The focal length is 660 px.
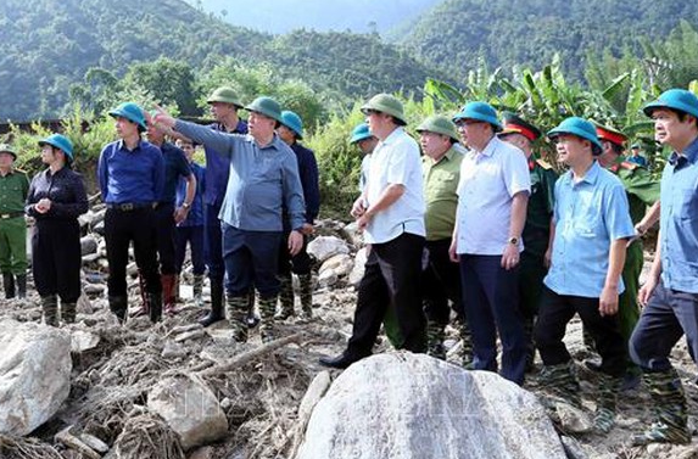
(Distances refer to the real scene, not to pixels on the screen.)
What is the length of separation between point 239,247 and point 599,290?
222cm

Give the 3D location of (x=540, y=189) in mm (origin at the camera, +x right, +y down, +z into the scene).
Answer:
(1205, -255, 4209)

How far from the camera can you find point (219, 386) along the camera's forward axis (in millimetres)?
3844

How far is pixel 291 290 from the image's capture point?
5663 mm

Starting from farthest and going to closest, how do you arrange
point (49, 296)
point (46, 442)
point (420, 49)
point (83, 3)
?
point (83, 3), point (420, 49), point (49, 296), point (46, 442)

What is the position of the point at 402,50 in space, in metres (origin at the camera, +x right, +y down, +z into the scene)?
(4.23, -14.18, 52.27)

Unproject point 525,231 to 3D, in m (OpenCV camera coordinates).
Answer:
(1.11, 0.01, 4.19)

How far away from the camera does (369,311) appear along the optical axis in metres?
4.11

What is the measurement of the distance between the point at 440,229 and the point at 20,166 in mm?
9571

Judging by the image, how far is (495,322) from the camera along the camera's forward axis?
3.88 meters

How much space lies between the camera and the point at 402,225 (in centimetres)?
385

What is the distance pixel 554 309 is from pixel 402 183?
1084 millimetres

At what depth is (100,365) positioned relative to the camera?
13.5ft

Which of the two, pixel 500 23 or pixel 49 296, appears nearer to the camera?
pixel 49 296

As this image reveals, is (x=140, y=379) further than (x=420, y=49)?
No

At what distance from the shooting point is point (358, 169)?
10270 mm

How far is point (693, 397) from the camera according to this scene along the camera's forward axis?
4143 millimetres

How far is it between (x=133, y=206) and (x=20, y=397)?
1.79 metres

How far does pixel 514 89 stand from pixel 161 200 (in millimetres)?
5479

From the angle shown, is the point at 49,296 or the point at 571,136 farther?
the point at 49,296

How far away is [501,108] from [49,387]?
663 centimetres

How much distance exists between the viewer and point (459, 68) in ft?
172

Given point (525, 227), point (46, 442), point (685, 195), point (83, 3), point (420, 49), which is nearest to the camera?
point (685, 195)
